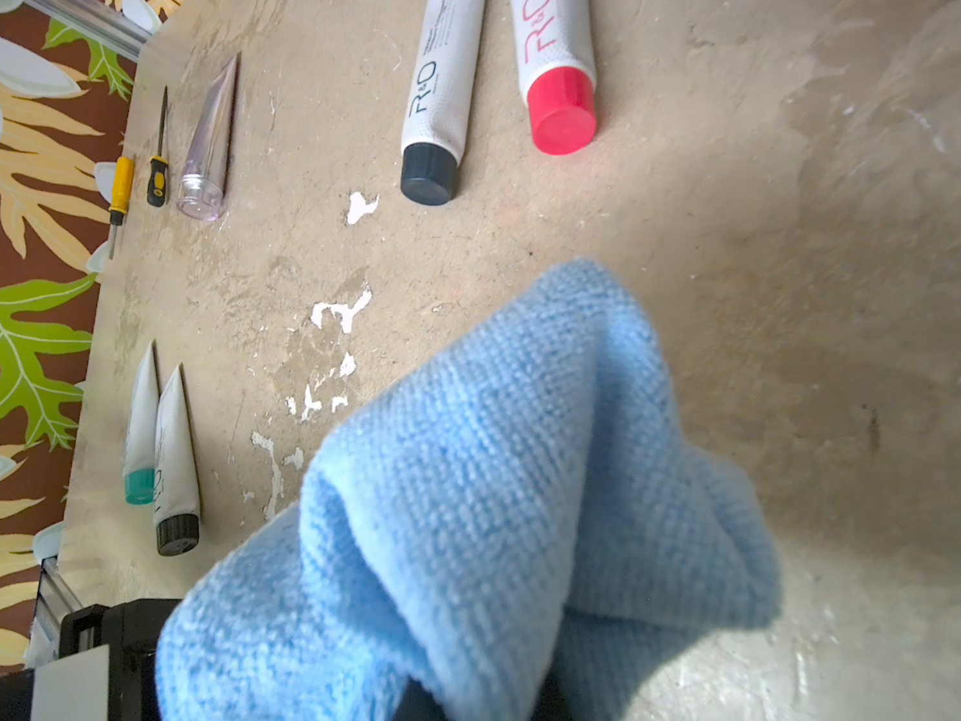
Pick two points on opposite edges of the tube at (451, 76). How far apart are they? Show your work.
Physical size ≈ 3.1 cm
Edges: (415, 71), (473, 79)
Apparent size = √((473 - 415)² + (79 - 71)²) = 59 px
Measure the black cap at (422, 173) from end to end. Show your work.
Physical size ≈ 2.7 cm
Edges: (402, 172), (456, 176)
Apparent size = √((456 - 402)² + (176 - 172)²) = 54 px
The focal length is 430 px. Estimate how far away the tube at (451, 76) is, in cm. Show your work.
Distance from the camera = focal length · physical size / apparent size = 430 · 3.1 / 59 = 22.6 cm
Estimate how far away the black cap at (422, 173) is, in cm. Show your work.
Distance from the camera = focal length · physical size / apparent size = 430 · 2.7 / 54 = 21.5 cm
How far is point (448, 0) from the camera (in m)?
0.236
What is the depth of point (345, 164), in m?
0.303
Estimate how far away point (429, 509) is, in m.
0.066
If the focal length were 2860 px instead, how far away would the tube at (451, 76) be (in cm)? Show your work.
Distance from the camera = focal length · physical size / apparent size = 2860 · 3.1 / 59 = 150.3 cm
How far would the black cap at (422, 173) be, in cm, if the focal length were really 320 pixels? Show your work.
Distance from the camera = focal length · physical size / apparent size = 320 · 2.7 / 54 = 16.0 cm
